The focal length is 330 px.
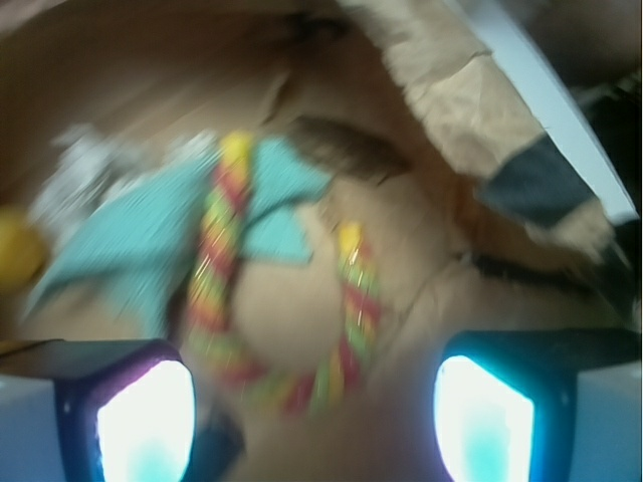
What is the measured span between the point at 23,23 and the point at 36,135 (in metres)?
0.066

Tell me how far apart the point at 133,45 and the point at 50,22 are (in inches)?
1.86

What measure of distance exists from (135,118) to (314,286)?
131 mm

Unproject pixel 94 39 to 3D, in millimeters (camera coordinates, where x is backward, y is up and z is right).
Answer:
(-141, 95, -97)

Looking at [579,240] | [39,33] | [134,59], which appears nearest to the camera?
[579,240]

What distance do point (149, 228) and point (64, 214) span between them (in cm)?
4.9

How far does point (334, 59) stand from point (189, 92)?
81 millimetres

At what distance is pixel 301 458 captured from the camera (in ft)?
0.544

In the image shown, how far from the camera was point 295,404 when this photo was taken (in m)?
0.169

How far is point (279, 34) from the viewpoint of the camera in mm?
178

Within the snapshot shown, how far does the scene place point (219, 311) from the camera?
0.167 m

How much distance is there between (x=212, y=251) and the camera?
0.154 metres

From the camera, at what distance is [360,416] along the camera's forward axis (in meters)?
0.169

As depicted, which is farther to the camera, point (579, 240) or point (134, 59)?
point (134, 59)

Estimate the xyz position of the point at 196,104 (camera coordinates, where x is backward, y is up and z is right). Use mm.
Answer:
(-176, 76, -59)

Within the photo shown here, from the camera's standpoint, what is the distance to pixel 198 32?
16.8 centimetres

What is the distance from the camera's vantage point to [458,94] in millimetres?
82

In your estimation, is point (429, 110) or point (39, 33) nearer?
point (429, 110)

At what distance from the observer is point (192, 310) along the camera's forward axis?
16.6cm

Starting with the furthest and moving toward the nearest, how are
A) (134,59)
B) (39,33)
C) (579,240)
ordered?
(134,59) → (39,33) → (579,240)

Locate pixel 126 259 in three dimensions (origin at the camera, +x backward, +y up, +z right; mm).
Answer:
(-128, -5, -71)

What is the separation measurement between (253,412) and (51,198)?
0.461 feet
